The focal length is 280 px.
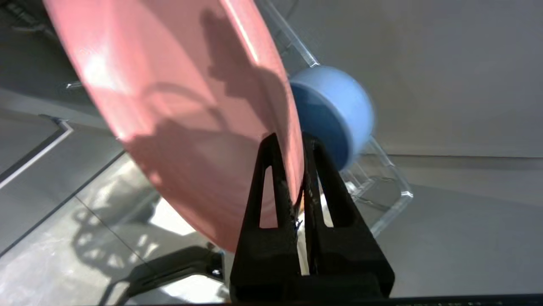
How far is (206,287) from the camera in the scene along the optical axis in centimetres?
54.7

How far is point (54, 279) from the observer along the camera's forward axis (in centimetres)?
69.3

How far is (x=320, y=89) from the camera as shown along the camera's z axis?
0.251 m

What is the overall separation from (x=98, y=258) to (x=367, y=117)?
0.762 m

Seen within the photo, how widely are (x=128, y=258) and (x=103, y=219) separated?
0.395ft

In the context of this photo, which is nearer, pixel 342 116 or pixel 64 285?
pixel 342 116

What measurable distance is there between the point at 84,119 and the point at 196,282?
0.360m

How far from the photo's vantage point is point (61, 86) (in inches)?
13.68

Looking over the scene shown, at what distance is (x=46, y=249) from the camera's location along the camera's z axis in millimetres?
688

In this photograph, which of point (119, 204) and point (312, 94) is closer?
point (312, 94)

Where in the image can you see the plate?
[178, 106]

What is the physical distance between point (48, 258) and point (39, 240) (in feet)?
0.164

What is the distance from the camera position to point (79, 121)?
1.287 feet

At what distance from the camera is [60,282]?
695mm

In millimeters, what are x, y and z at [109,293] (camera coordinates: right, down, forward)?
(-421, 355, 712)

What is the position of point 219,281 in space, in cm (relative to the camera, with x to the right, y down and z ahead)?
(-10.3, 25.0, 54.9)

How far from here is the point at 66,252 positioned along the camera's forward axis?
69.7 cm
